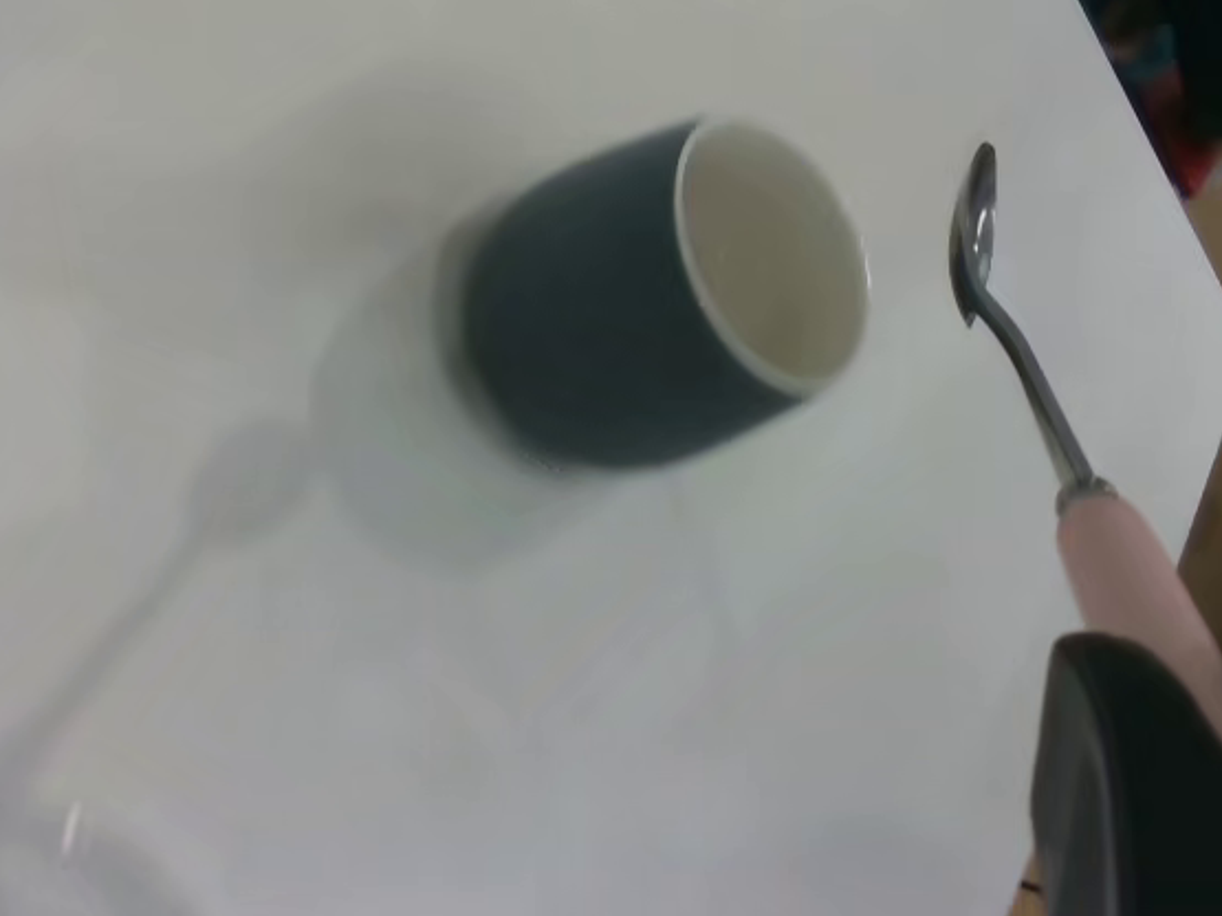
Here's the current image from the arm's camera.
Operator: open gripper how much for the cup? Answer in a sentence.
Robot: The width across the cup works out to 11.5 centimeters.
